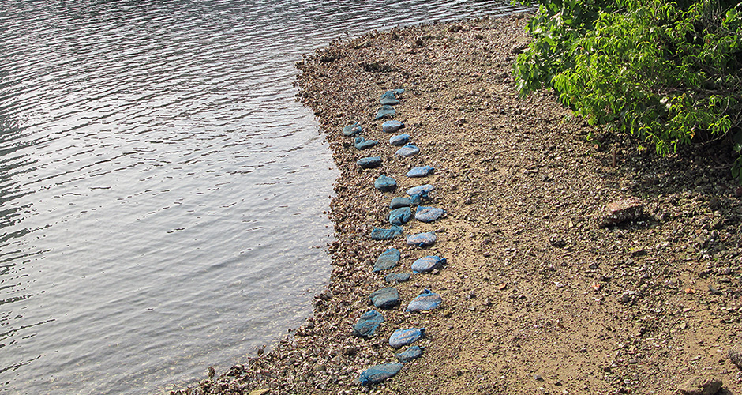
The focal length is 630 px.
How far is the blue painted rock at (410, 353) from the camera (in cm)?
849.2
